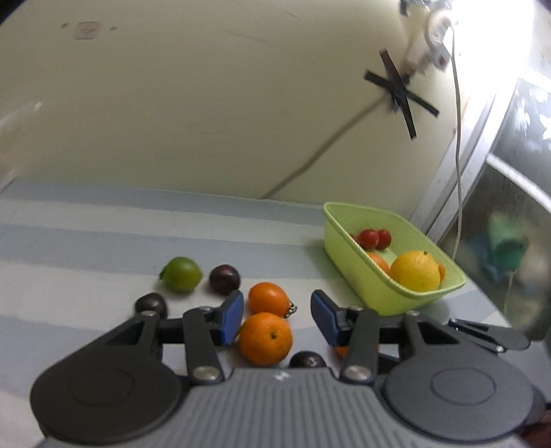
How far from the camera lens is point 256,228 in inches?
12.75

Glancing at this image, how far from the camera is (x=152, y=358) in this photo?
6.1cm

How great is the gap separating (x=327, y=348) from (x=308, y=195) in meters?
0.31

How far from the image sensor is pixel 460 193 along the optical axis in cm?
37.8

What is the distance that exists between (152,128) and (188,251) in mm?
179

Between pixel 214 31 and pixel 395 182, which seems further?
pixel 395 182

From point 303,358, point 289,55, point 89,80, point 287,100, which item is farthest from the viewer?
point 287,100

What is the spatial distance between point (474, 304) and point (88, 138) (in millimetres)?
637

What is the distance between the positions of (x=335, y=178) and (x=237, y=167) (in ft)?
0.60

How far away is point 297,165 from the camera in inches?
16.11

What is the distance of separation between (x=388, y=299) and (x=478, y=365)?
18.2cm

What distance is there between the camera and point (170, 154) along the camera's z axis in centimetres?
31.8

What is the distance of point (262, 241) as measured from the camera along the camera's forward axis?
0.30 m

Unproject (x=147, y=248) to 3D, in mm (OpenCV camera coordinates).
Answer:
(-130, 12, 225)

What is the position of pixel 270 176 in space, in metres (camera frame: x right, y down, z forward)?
(-0.018, -0.095, 0.404)

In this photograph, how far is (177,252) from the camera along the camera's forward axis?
237 millimetres

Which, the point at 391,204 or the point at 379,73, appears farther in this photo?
the point at 391,204

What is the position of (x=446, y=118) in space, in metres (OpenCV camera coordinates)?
(0.381, -0.273, 0.460)

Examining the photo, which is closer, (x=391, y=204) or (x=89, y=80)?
(x=89, y=80)

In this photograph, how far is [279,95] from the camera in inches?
12.77

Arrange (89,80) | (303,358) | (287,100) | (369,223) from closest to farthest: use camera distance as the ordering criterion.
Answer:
(303,358), (89,80), (287,100), (369,223)

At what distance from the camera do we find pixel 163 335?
8.6 centimetres

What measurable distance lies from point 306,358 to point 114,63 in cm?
36.8
